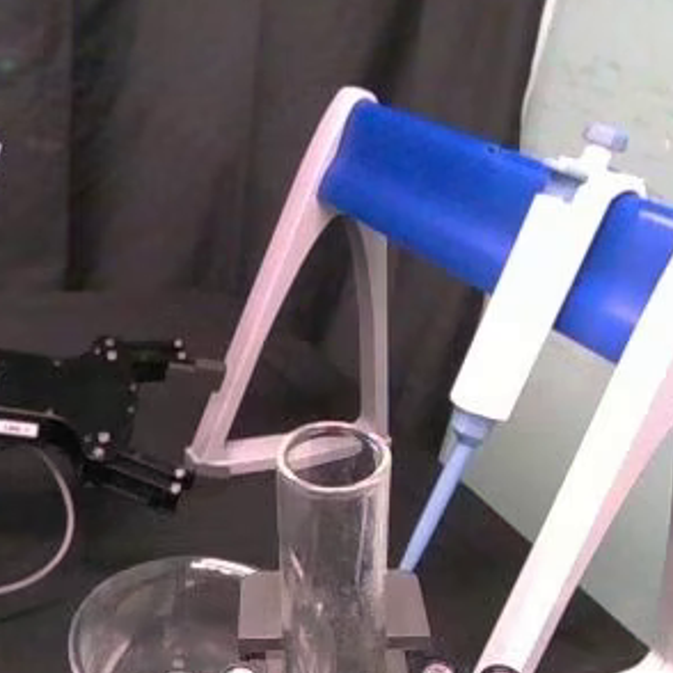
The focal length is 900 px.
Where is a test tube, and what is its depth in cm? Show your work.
Position in the image: (333, 463)
Endpoints: (282, 602), (383, 602)
Span in pixels = 383 − 282 = 101 px
Actual span ≈ 1.5 cm
Depth = focal length × actual span / span in pixels = 900 × 1.5 / 101 = 13.4 cm
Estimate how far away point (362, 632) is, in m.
0.133
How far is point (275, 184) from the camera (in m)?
0.974
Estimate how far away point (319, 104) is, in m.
0.950
